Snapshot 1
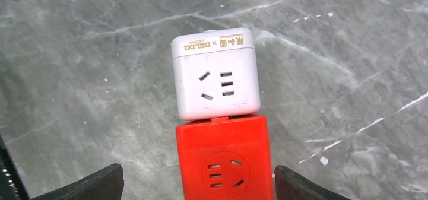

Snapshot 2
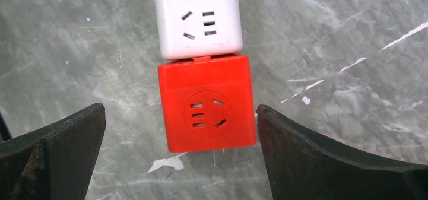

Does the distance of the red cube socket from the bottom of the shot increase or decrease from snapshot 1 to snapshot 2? increase
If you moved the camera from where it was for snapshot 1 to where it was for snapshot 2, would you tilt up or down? down
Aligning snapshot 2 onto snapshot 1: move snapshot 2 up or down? down
